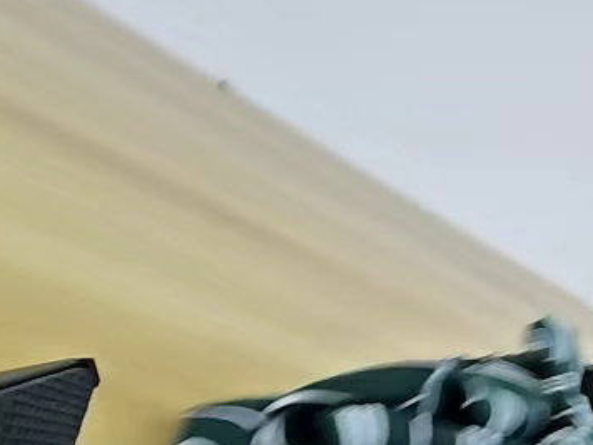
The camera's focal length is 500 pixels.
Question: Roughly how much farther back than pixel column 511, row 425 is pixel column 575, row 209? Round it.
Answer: around 24 inches

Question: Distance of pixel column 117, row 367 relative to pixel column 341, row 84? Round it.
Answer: around 22 inches

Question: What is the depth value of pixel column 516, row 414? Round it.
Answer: around 6 inches

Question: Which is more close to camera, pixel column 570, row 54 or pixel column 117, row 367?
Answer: pixel column 117, row 367

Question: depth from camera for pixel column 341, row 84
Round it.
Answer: around 26 inches

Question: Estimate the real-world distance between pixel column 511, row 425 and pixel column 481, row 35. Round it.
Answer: around 24 inches

